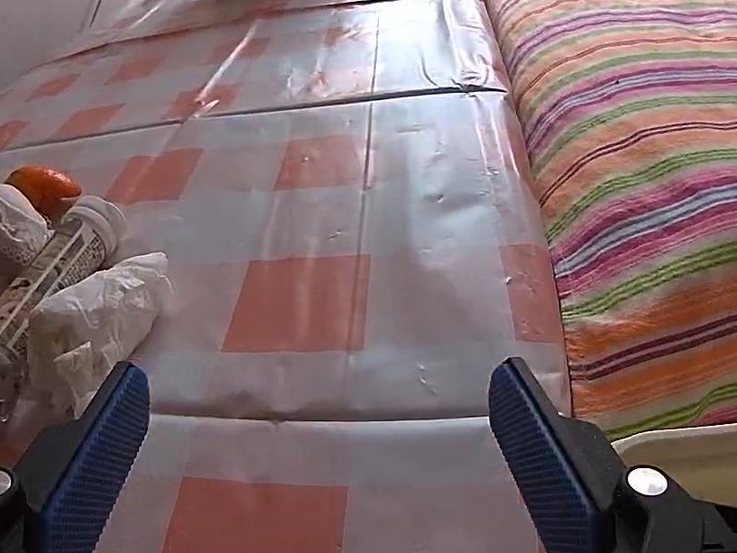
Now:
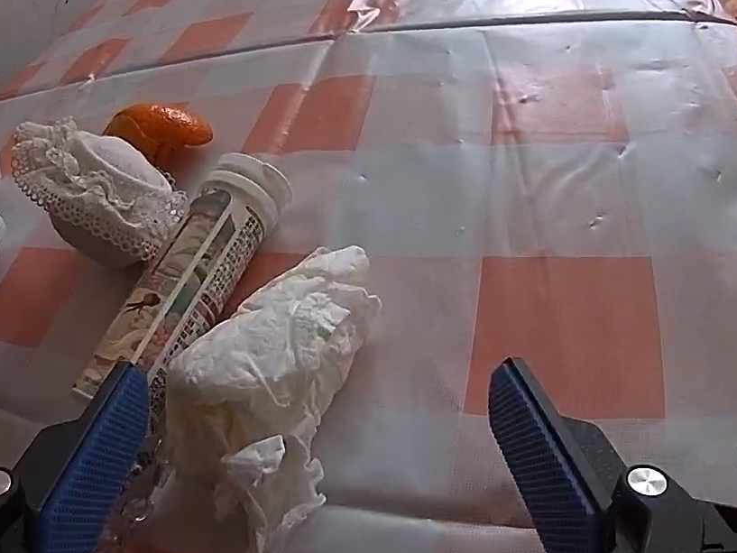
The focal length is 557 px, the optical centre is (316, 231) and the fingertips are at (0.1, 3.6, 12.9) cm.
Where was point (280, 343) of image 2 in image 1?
[95, 292]
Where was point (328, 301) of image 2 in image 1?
[131, 275]
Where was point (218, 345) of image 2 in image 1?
[58, 295]
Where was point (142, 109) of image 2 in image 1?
[31, 170]
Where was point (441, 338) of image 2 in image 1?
[213, 309]
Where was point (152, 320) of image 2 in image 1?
[23, 296]
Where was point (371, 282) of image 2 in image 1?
[166, 273]
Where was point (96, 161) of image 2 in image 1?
out of view
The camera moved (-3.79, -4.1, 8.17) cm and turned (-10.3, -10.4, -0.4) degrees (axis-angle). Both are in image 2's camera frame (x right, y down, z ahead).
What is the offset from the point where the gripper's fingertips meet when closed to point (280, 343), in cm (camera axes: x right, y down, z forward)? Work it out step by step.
In image 1: (95, 292)
Lens distortion: small
Without the rotation = (95, 292) rotated by (10.3, 10.4, 0.4) degrees = (206, 190)
Shift in y = 190 − 343 = -153 px
Pixels from centre = 190 − 231 = -41 px
Depth = (focal length × move down − pixels from centre × move ahead) ÷ shift = (557 × (-4.1) − (-41) × 8.17) ÷ (-153) = (-2283.7 − (-334.97)) ÷ (-153) = -1948.73 ÷ (-153) = 12.7 cm
Right of the camera = (x − centre x) × depth ÷ focal length = (280 − 316) × 12.7 ÷ 557 = -0.8 cm
Down from the camera = (y − centre y) × depth ÷ focal length = (343 − 231) × 12.7 ÷ 557 = 2.6 cm
From the fingertips = (right, down, depth) − fingertips = (-0.8, 2.6, 12.7) − (0.1, 3.6, 12.9) = (-0.9, -1.0, -0.2) cm
Between the fingers? maybe
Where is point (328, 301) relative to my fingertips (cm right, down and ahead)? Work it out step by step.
In image 1: (131, 275)
Lens distortion: small
Without the rotation = (131, 275) rotated by (10.3, 10.4, 0.4) degrees = (238, 174)
Shift in y = 174 − 301 = -127 px
Pixels from centre = 174 − 231 = -57 px
Depth = (focal length × move down − pixels from centre × move ahead) ÷ shift = (557 × (-4.1) − (-57) × 8.17) ÷ (-127) = (-2283.7 − (-465.69)) ÷ (-127) = -1818.01 ÷ (-127) = 14.3 cm
Right of the camera = (x − centre x) × depth ÷ focal length = (328 − 316) × 14.3 ÷ 557 = 0.3 cm
Down from the camera = (y − centre y) × depth ÷ focal length = (301 − 231) × 14.3 ÷ 557 = 1.8 cm
From the fingertips = (right, down, depth) − fingertips = (0.3, 1.8, 14.3) − (0.1, 3.6, 12.9) = (0.2, -1.8, 1.4) cm
Between the fingers? no
